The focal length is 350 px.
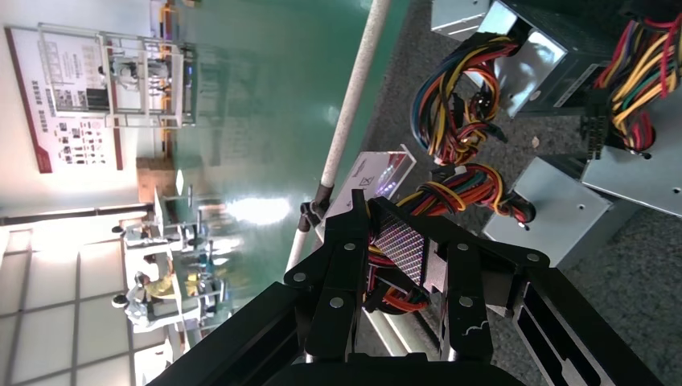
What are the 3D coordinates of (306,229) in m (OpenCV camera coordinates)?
(-0.084, 0.076, 0.817)

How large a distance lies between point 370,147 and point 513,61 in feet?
1.35

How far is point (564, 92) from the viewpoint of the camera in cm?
30.7

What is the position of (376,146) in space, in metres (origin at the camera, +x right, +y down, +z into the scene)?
(0.068, -0.098, 0.682)

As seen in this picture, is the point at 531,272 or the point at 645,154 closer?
the point at 531,272

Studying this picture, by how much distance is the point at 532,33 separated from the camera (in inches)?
11.08

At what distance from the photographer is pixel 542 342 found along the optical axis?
10.2 centimetres

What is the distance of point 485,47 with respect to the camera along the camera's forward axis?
0.27 m

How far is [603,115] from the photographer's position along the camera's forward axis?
0.621 ft

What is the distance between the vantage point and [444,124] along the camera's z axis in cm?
26.1

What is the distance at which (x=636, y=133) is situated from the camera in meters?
0.21

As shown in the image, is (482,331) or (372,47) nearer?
(482,331)

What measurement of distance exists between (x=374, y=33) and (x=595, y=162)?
1.414ft

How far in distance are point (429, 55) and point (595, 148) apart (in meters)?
0.40

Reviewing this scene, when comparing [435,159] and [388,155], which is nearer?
[435,159]

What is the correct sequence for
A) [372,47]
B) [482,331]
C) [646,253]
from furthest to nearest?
[372,47], [646,253], [482,331]

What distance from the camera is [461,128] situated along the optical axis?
0.26 metres

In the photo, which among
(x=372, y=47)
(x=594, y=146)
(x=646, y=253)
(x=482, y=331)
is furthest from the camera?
(x=372, y=47)

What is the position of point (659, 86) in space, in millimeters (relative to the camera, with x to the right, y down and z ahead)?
(140, -49, 153)

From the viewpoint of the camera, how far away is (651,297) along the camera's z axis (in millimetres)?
341

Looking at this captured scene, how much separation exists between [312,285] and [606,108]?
18.6cm

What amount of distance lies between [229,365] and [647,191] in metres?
0.27

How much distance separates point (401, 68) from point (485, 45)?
358 mm
